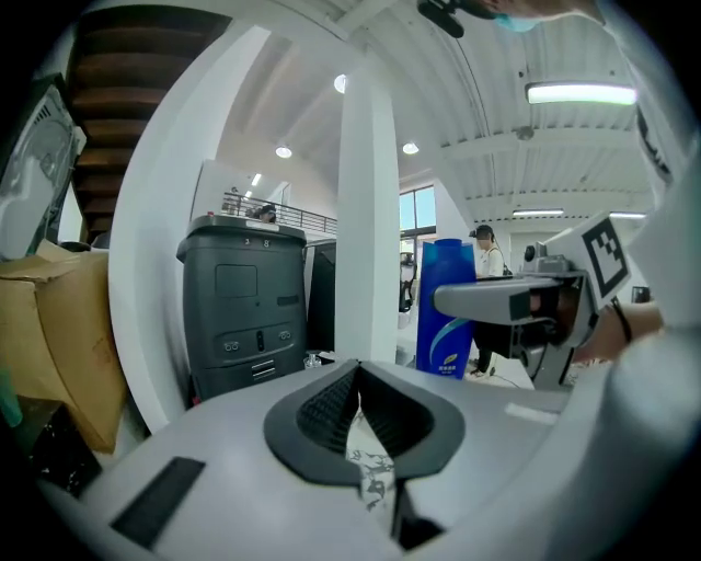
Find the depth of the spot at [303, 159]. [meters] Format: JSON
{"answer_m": 4.934}
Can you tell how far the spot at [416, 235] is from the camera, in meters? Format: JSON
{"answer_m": 6.069}
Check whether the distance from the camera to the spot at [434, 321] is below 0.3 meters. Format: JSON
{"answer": true}
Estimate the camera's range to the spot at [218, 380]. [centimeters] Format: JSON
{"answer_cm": 47.4}
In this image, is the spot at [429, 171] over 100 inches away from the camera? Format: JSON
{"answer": true}
